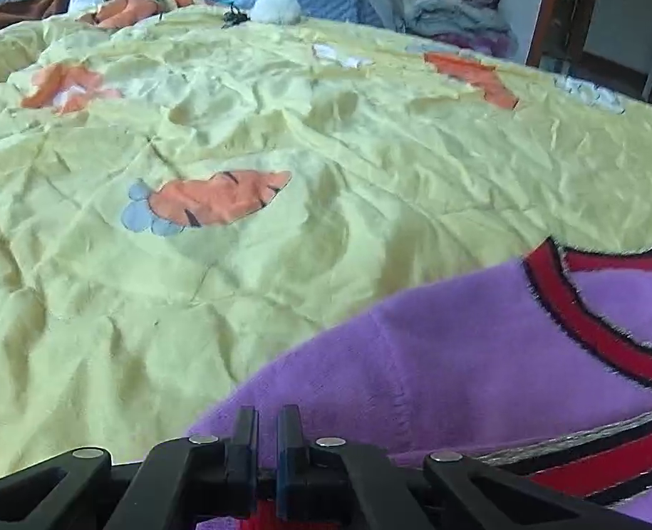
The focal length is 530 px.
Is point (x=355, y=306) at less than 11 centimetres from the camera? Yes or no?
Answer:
no
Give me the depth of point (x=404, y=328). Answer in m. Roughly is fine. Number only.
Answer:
0.21
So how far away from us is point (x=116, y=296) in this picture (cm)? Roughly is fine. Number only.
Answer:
21
